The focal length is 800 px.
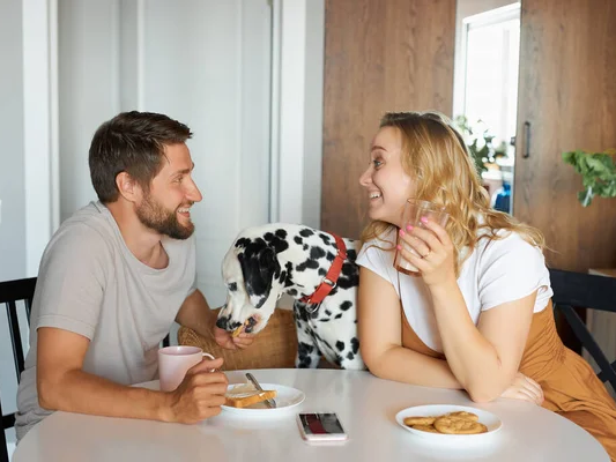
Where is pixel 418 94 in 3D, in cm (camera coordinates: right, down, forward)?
(54, -67, 391)

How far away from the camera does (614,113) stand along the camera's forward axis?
3.96 meters

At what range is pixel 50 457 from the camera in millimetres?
1247

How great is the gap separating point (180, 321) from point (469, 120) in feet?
7.37

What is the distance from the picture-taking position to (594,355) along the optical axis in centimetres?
198

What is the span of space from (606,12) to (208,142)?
81.1 inches

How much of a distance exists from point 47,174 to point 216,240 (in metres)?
1.00

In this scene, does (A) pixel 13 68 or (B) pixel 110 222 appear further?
(A) pixel 13 68

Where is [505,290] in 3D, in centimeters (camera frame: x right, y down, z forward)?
(42, 13, 169)

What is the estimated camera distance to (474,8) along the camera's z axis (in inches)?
155

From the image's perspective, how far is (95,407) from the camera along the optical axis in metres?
1.47

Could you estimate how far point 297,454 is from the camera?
1.28 meters

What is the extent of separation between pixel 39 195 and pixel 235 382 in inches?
79.8

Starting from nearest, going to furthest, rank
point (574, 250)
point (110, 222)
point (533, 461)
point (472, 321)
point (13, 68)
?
point (533, 461), point (472, 321), point (110, 222), point (13, 68), point (574, 250)

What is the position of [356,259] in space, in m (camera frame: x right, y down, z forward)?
(0.12, 0.07, 1.96)

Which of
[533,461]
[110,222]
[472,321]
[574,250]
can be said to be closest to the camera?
[533,461]

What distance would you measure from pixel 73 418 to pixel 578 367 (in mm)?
1167

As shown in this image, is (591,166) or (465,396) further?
(591,166)

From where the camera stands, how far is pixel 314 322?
202 centimetres

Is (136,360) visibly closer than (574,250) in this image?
Yes

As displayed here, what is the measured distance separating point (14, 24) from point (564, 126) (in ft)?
8.50

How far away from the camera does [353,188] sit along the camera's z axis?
3896 mm

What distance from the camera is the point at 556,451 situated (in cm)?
131
